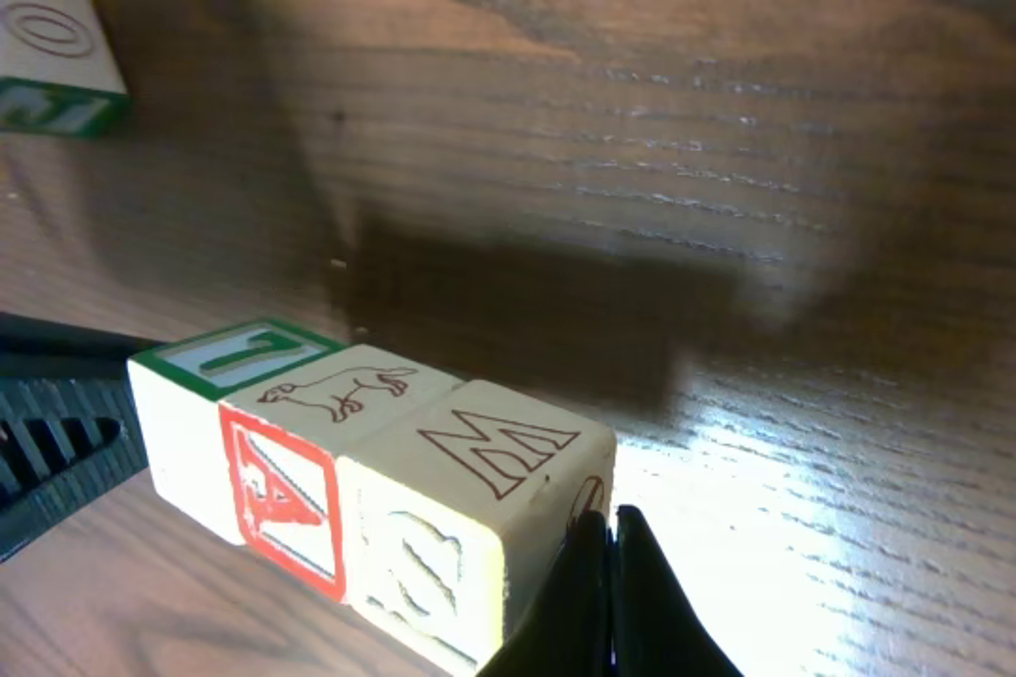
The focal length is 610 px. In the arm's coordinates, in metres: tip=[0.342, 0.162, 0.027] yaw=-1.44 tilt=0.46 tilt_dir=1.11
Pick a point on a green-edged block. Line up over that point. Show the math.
Green-edged block: at (236, 356)
Going straight down, the gripper lands at: (665, 472)
Gap right in the picture ≈ -0.073 m
Gap up in the picture ≈ 0.027 m
Picture right, in the arm's axes = (cos(yaw), sin(yaw)) = (cos(-1.44), sin(-1.44)) = (0.130, -0.991)
Picture up, in the arm's axes = (-sin(yaw), cos(yaw)) = (0.991, 0.130)
Move = gap right × picture right + gap up × picture up = -0.073 × (0.130, -0.991) + 0.027 × (0.991, 0.130) = (0.017, 0.076) m
Target = tip + move = (0.342, 0.162) + (0.017, 0.076) = (0.359, 0.238) m
Length of the move = √(0.017² + 0.076²) = 0.078 m
Lined up before moving (within 0.02 m)? 0.078 ≥ 0.02, so no
